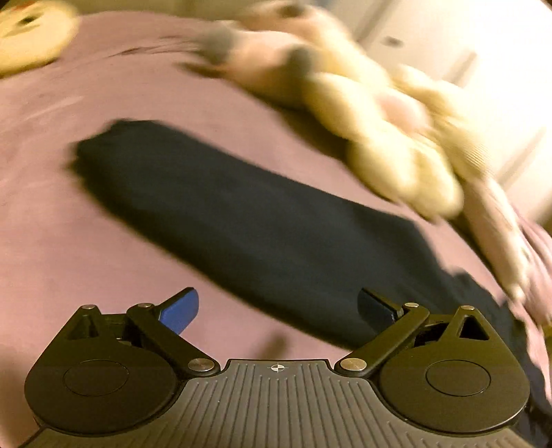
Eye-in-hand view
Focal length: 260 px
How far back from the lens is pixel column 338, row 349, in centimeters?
19.9 centimeters.
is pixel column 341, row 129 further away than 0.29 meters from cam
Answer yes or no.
Yes.
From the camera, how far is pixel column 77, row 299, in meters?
0.128 meters.
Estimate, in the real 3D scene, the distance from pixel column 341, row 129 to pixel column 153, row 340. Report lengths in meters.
0.426 meters.
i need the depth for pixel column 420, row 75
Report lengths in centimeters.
52.9 centimeters.
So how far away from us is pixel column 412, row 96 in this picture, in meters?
0.525 meters.
